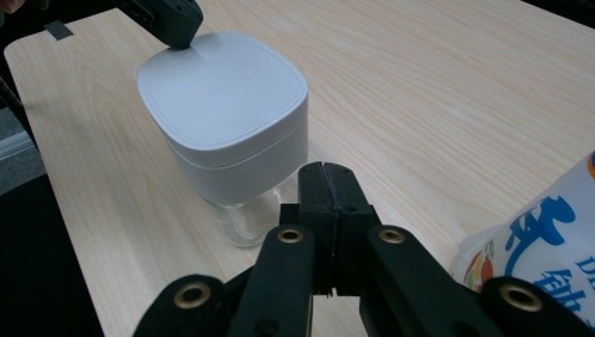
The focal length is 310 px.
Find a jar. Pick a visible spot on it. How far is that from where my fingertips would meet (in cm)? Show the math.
Where the fingertips would meet: at (321, 186), depth ≈ 11.2 cm
Jar: at (229, 120), depth ≈ 13.8 cm
Ahead = object depth - fingertip depth = 13.8 - 11.2 = 2.6 cm
Right of the fingertips ≈ -3.9 cm
Down from the fingertips ≈ -2.8 cm
Straight-line distance = √(ahead² + right² + down²) = √(2.6² + (-3.9)² + (-2.8)²) = 5.5 cm
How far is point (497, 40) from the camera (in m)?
0.37
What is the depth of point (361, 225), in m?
0.08
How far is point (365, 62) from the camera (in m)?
0.35
